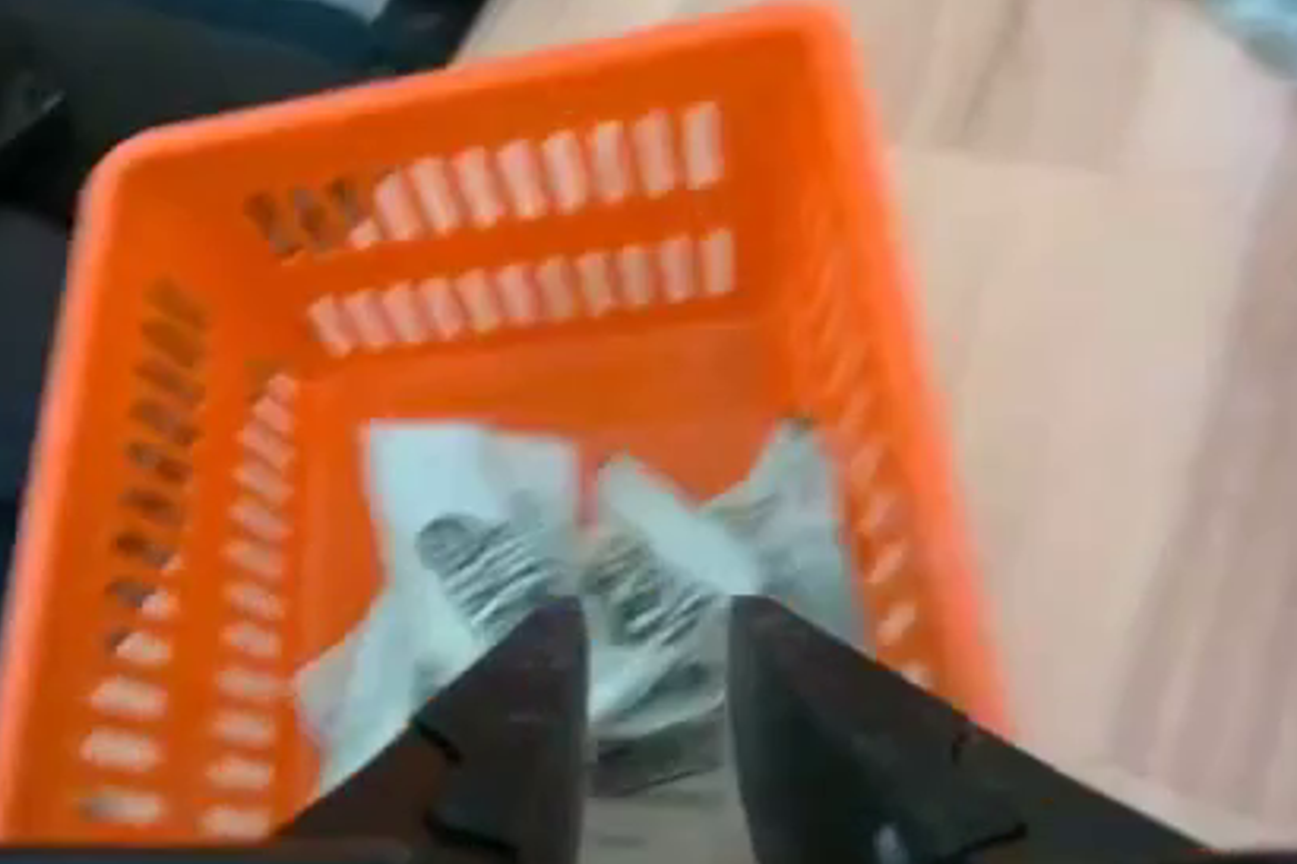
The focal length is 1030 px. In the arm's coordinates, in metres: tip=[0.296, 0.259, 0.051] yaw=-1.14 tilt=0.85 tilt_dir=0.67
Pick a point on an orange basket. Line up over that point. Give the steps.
Orange basket: pixel (558, 238)
Going straight down, the gripper lands at: (693, 702)
Gap right in the image ≈ -0.018 m
Gap up in the image ≈ 0.074 m
Image right, in the arm's axes = (cos(yaw), sin(yaw)) = (cos(-1.14), sin(-1.14)) = (0.418, -0.909)
Image up, in the arm's axes = (-sin(yaw), cos(yaw)) = (0.909, 0.418)
Move = gap right × image right + gap up × image up = -0.018 × (0.418, -0.909) + 0.074 × (0.909, 0.418) = (0.060, 0.047) m
New position = tip + move = (0.296, 0.259) + (0.060, 0.047) = (0.356, 0.306) m
Distance to move = √(0.060² + 0.047²) = 0.076 m
Lined up to begin with (within 0.02 m)? 0.076 ≥ 0.02, so no
